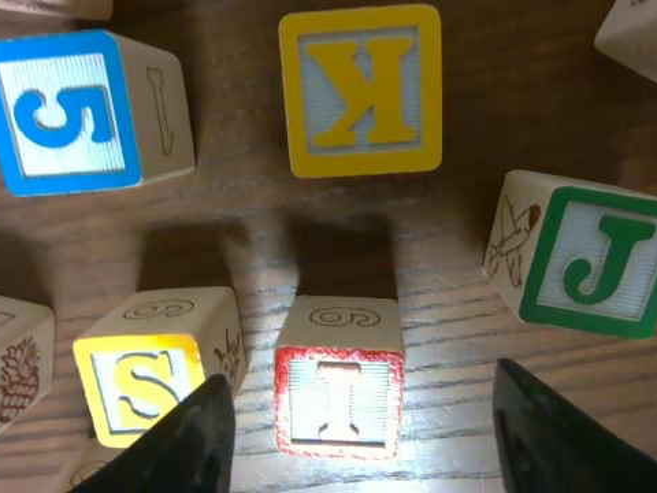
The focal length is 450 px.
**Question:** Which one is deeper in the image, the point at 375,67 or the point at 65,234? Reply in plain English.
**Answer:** Of the point at 65,234 and the point at 375,67, the one with the larger depth is the point at 65,234.

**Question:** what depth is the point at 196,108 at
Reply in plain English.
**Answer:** The point at 196,108 has a depth from the camera of 11.8 cm.

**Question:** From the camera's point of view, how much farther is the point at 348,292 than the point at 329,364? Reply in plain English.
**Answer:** Behind the point at 329,364, at a greater camera distance, sits the point at 348,292, by 2.7 cm.

